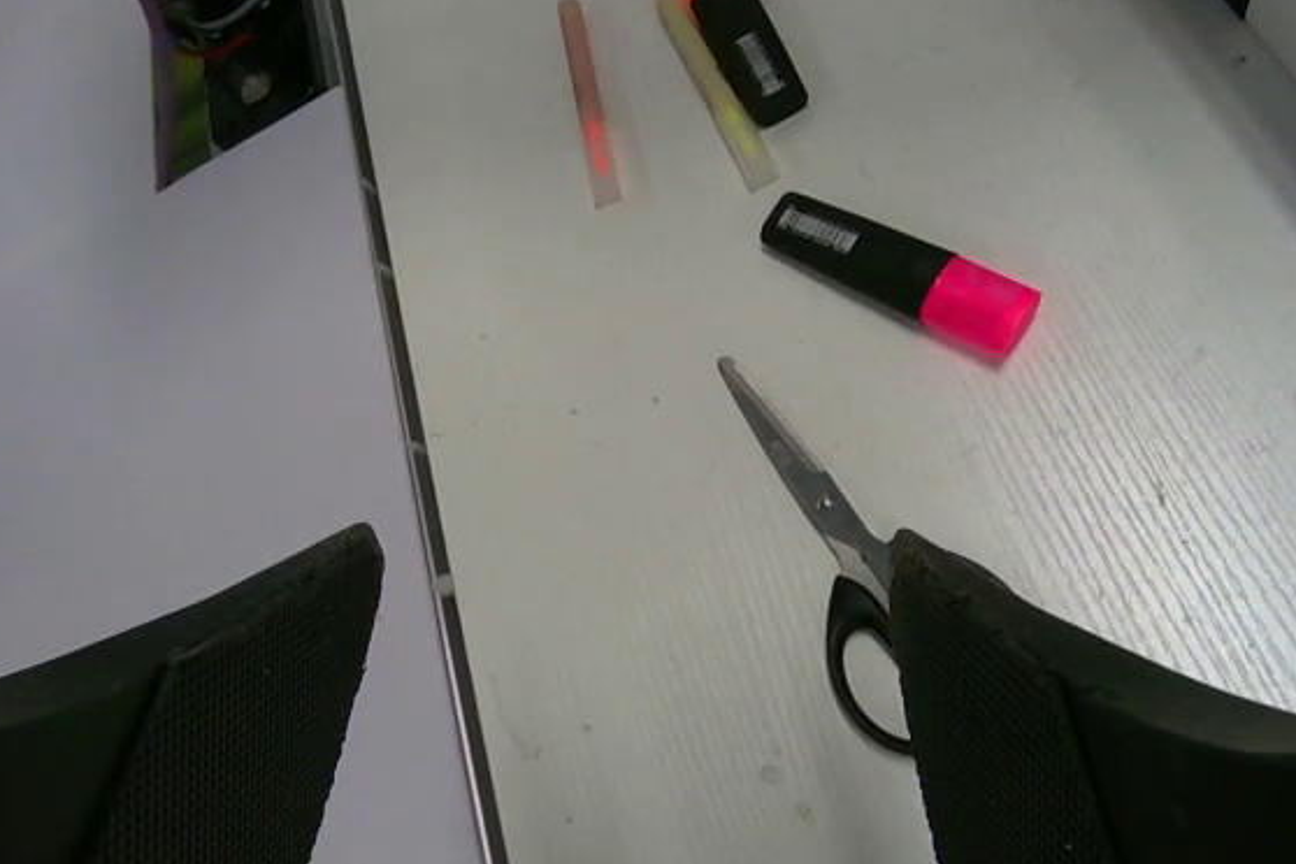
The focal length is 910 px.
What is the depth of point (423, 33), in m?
0.469
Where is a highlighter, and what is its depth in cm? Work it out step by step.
Location: (739, 31)
Edges: (706, 44), (765, 11)
Size in pixels = sqrt((765 - 706)^2 + (44 - 11)^2) = 68 px
True size: about 2.8 cm
Depth = focal length * true size / size in pixels = 910 * 2.8 / 68 = 37.5 cm
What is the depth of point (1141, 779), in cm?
7.0
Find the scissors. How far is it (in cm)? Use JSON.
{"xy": [862, 586], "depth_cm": 30.2}
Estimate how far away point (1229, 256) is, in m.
0.299
